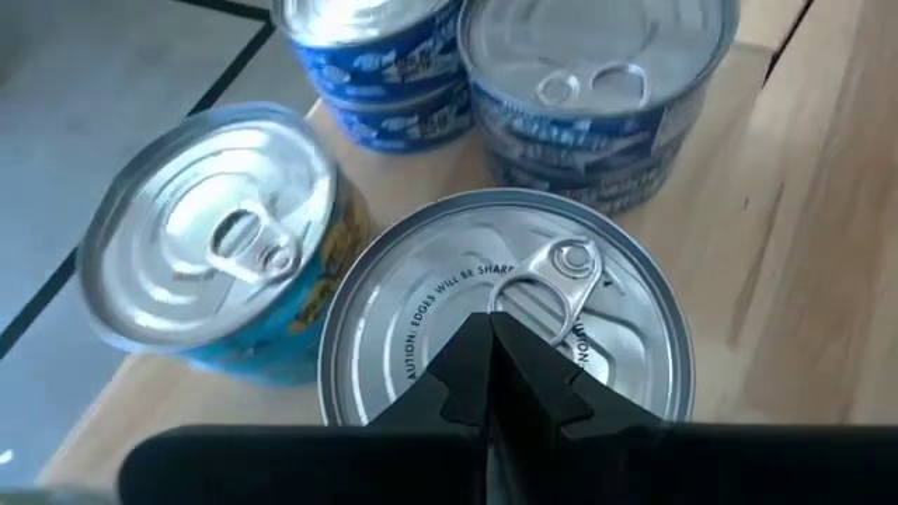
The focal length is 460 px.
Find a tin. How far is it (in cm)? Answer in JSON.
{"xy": [438, 271], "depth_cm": 11.0}
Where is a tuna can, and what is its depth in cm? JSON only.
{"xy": [375, 46], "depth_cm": 18.0}
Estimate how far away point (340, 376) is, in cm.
10.7
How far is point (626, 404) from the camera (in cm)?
6.3
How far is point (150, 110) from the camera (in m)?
1.524
